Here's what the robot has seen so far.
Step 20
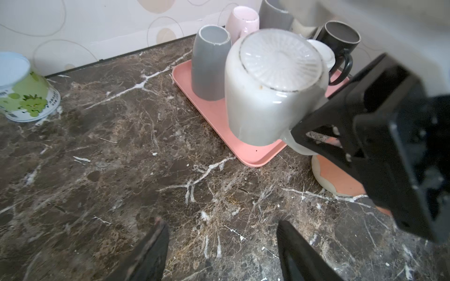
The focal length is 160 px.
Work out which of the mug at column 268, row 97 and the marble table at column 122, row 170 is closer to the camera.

the mug

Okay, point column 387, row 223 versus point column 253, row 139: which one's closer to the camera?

point column 253, row 139

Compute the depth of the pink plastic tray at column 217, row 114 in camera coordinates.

309mm

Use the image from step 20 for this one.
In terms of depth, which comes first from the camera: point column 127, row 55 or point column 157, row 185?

point column 157, row 185

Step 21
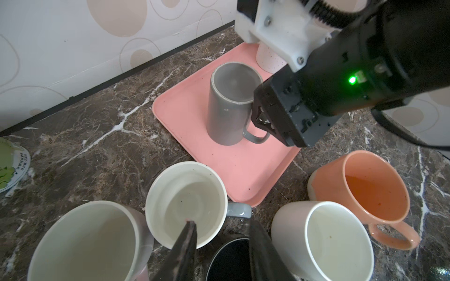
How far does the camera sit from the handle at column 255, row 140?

291mm

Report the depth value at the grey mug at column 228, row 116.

226mm

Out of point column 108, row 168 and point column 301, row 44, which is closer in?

point column 301, row 44

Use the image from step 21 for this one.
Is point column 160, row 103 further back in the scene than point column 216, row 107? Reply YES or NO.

YES

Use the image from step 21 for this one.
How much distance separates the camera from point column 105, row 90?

322mm

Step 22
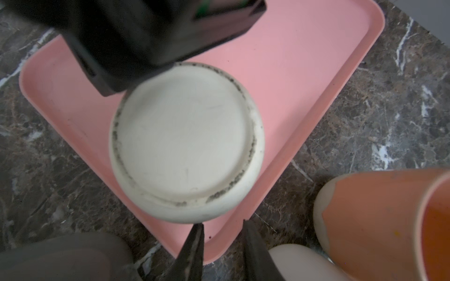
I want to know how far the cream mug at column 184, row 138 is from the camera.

77mm

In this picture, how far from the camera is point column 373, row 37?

209mm

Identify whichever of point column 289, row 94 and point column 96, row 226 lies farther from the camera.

point column 289, row 94

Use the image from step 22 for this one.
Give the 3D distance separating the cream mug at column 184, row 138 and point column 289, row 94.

158mm

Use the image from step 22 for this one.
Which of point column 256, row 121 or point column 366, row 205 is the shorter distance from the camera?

point column 256, row 121

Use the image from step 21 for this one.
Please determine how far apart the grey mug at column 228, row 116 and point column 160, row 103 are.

169mm

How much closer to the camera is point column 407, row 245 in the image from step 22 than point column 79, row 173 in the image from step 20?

152mm

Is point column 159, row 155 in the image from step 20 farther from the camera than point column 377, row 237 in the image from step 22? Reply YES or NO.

YES

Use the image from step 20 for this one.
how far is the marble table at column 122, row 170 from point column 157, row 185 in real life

58mm

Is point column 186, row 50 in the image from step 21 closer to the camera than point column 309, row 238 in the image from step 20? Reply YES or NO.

NO

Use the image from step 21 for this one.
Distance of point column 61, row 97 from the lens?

316mm

